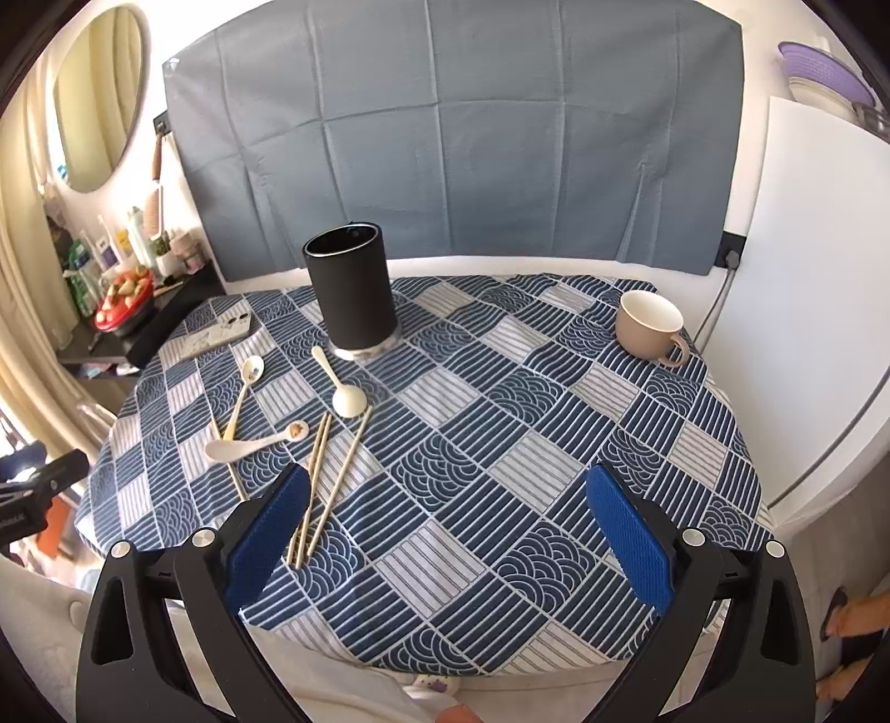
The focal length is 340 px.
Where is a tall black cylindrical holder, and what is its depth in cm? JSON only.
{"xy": [347, 257], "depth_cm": 37.7}
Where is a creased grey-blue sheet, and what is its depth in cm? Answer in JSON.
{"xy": [579, 129], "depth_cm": 44.3}
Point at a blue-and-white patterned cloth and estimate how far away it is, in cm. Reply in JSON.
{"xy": [461, 555], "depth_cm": 28.0}
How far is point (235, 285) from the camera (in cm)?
73.6
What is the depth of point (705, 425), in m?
0.344
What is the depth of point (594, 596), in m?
0.234
